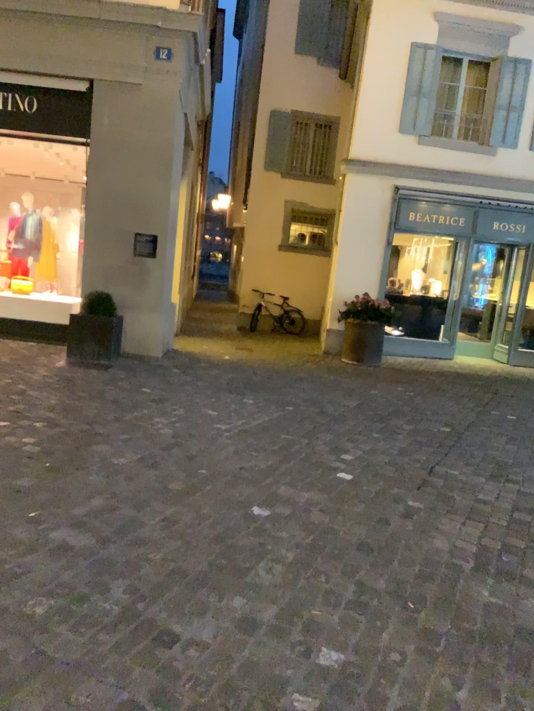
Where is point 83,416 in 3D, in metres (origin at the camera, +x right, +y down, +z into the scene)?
(-1.35, 0.51, 4.38)

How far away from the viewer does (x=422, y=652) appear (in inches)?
81.7

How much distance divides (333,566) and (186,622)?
2.49ft

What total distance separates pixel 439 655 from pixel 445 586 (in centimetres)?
48

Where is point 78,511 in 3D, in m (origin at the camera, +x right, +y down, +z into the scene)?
(-0.91, 0.79, 2.88)

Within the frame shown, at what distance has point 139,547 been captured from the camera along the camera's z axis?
2.59 metres

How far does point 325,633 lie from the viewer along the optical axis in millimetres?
2127

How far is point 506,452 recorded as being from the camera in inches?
181

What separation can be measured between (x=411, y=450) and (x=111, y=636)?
2.95 metres

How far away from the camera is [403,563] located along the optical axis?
2682mm

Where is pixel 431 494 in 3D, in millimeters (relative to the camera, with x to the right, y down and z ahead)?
(994, 884, 3570)

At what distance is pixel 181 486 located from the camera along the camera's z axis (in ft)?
10.8

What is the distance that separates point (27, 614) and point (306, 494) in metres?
1.68

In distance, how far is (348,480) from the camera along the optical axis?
3.67 meters

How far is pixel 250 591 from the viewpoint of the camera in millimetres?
2340

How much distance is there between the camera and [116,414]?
4520 millimetres

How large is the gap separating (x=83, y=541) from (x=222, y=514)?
0.71 metres
